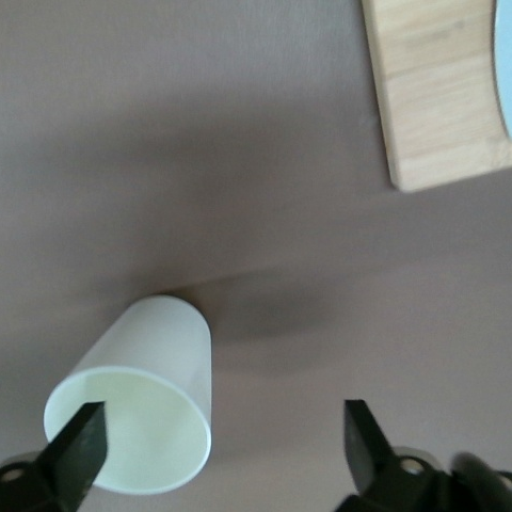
remaining TCP advance to the wooden cutting board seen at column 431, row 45?
3.4 cm
remaining TCP advance to the cup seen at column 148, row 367?
1.5 cm
Measure the sideways offset of the wooden cutting board from the jaws.
right by 9.1 cm
What move in the plane normal to the approach direction makes the tool tip face the cup head-on?
left by 3.4 cm and up by 1.1 cm
Wrist camera view: which way, up or down, to aim the gripper at the wooden cutting board?
up
